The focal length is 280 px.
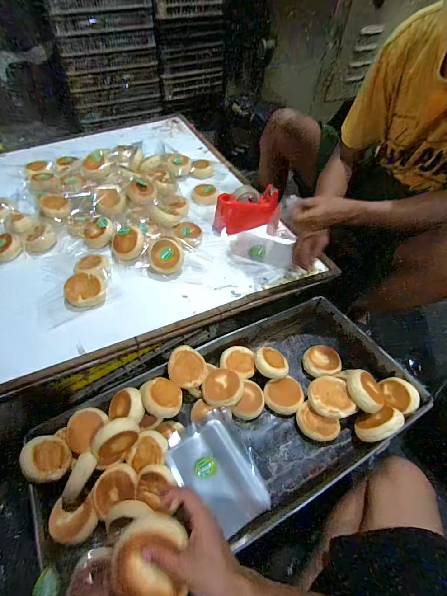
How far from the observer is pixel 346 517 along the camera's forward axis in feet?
1.59

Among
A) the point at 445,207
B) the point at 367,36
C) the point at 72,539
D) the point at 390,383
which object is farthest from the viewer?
the point at 367,36

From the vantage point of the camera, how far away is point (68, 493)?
1.534 ft

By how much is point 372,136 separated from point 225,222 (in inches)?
17.56

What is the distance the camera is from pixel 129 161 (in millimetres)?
1123

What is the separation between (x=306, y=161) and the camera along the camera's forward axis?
1.03m

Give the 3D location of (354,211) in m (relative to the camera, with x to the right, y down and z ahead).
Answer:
(0.273, -0.175, 0.642)

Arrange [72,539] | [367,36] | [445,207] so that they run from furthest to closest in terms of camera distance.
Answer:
[367,36] > [445,207] > [72,539]

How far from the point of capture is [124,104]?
2247 millimetres

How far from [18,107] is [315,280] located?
2.46m

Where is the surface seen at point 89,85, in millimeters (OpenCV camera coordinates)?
(-992, -1524, 2146)

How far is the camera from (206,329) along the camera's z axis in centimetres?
94.9

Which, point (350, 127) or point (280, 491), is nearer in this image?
point (280, 491)

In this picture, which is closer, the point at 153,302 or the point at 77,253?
the point at 153,302

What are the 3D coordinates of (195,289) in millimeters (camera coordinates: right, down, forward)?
(-78, -15, 752)

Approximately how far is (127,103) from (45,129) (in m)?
0.64

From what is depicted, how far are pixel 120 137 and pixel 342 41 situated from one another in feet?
3.76

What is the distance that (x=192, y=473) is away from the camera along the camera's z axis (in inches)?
21.10

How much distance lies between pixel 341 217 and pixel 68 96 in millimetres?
2424

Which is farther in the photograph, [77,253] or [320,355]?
[77,253]

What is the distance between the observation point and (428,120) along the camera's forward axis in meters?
0.73

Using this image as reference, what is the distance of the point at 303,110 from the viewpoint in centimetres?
174.5

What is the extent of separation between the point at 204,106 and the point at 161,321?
2.09 m
